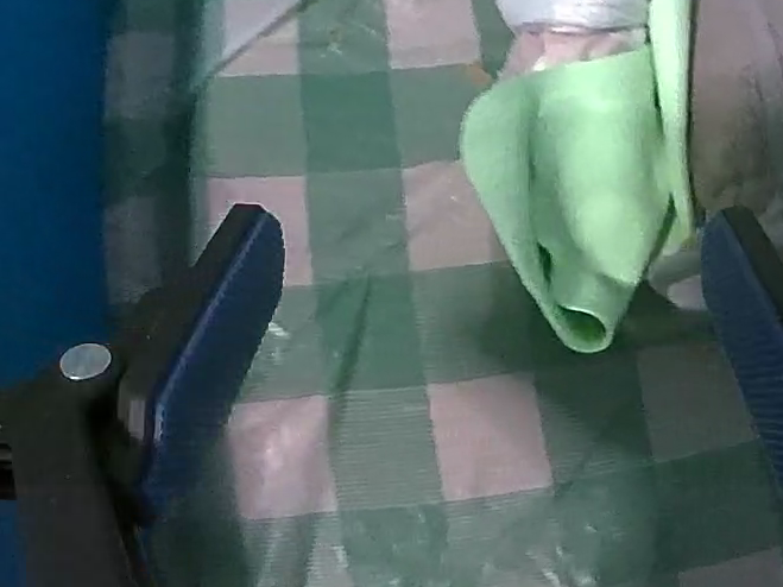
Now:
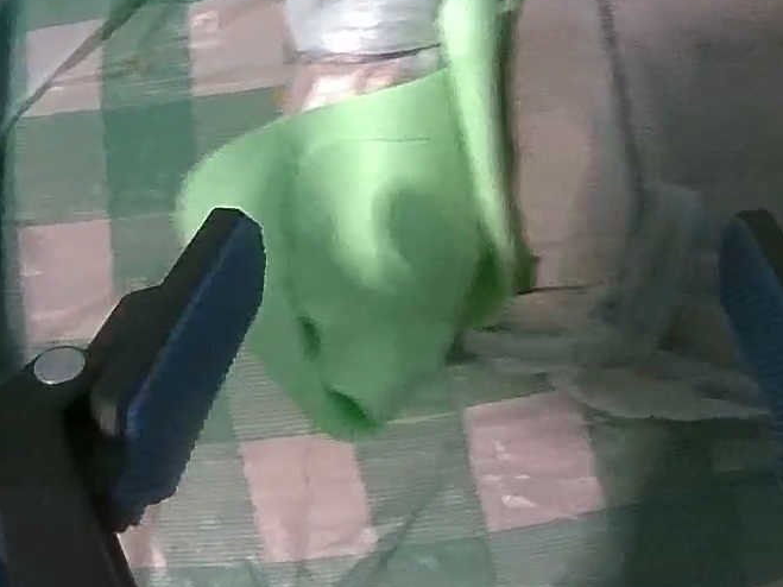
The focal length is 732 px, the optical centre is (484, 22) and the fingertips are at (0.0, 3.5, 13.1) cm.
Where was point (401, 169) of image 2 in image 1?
[618, 126]
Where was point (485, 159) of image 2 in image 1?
[677, 124]
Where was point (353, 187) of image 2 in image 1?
[580, 137]
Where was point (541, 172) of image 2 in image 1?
[710, 142]
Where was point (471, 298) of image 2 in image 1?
[660, 247]
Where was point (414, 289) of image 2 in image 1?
[626, 229]
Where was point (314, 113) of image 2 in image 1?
[547, 73]
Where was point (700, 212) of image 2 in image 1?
out of view
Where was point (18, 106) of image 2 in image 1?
[212, 66]
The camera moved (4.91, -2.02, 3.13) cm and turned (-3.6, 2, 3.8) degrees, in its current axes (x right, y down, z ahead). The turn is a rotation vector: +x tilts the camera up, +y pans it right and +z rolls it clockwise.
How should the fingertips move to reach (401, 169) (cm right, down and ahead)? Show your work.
Match in image 1: (618, 126)
Lens distortion: small
Corrected for the turn = (618, 126) rotated by (3.6, -2, -3.8) degrees = (596, 71)
Disparity in x = 596 − 401 = 195 px
Pixels from centre = 596 − 484 = 112 px
Depth = (focal length × move right − pixels from centre × move ahead) / disparity = (732 × 4.91 − 112 × 3.13) / 195 = (3594.12 − 350.56) / 195 = 3243.56 / 195 = 16.6 cm
Right of the camera = (x − centre x) × depth / focal length = (401 − 484) × 16.6 / 732 = -1.9 cm
Down from the camera = (y − centre y) × depth / focal length = (169 − 22) × 16.6 / 732 = 3.3 cm
Offset = (right, down, depth) − fingertips = (-1.9, 3.3, 16.6) − (0.0, 3.5, 13.1) = (-1.9, -0.2, 3.5) cm
If I closed now, would that point be between the fingertips? no
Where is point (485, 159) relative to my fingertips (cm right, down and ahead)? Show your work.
Match in image 1: (677, 124)
Lens distortion: small
Corrected for the turn = (677, 124) rotated by (3.6, -2, -3.8) degrees = (654, 65)
Disparity in x = 654 − 485 = 169 px
Pixels from centre = 654 − 484 = 170 px
Depth = (focal length × move right − pixels from centre × move ahead) / disparity = (732 × 4.91 − 170 × 3.13) / 169 = (3594.12 − 532.1) / 169 = 3062.02 / 169 = 18.1 cm
Right of the camera = (x − centre x) × depth / focal length = (485 − 484) × 18.1 / 732 = 0.0 cm
Down from the camera = (y − centre y) × depth / focal length = (159 − 22) × 18.1 / 732 = 3.4 cm
Offset = (right, down, depth) − fingertips = (0.0, 3.4, 18.1) − (0.0, 3.5, 13.1) = (0.0, -0.1, 5.0) cm
If I closed now, would that point be between the fingertips? no
